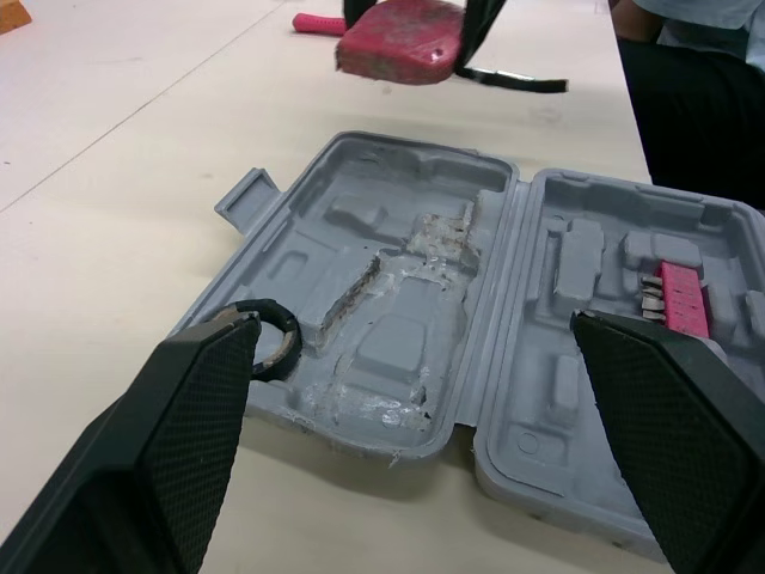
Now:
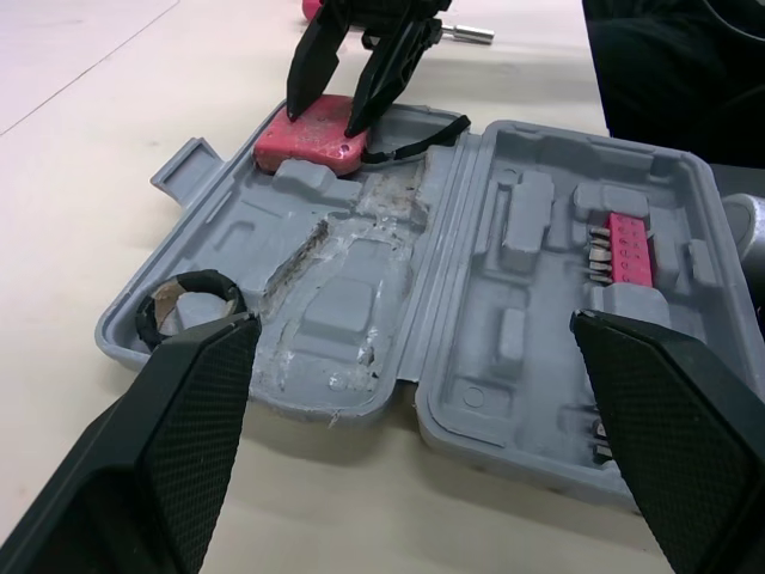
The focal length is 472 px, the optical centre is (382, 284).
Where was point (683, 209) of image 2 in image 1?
[737, 259]
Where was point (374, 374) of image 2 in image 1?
[427, 415]
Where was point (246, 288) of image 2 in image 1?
[304, 321]
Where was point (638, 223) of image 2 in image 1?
[691, 272]
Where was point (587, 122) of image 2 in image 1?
[632, 170]
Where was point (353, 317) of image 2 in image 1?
[405, 355]
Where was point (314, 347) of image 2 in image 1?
[369, 383]
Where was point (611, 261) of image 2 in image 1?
[665, 310]
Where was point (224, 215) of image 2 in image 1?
[279, 248]
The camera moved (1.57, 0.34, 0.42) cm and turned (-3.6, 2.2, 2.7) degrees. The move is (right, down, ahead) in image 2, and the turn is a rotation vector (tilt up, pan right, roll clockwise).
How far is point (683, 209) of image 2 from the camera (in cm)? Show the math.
In image 1: (737, 259)
Lens distortion: small
With the camera's turn undone = (737, 259) rotated by (3.6, -2.2, -2.7) degrees = (709, 214)
Parallax in x = 709 − 683 = 26 px
Pixels from centre = 709 − 382 = 327 px
Depth = (focal length × move right − pixels from centre × move ahead) ÷ parallax = (472 × 1.57 − 327 × 0.42) ÷ 26 = (741.04 − 137.34) ÷ 26 = 603.7 ÷ 26 = 23.2 cm
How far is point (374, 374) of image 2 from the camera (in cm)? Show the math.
In image 1: (427, 415)
Lens distortion: small
With the camera's turn undone = (427, 415) rotated by (3.6, -2.2, -2.7) degrees = (414, 381)
Parallax in x = 414 − 374 = 40 px
Pixels from centre = 414 − 382 = 32 px
Depth = (focal length × move right − pixels from centre × move ahead) ÷ parallax = (472 × 1.57 − 32 × 0.42) ÷ 40 = (741.04 − 13.44) ÷ 40 = 727.6 ÷ 40 = 18.2 cm
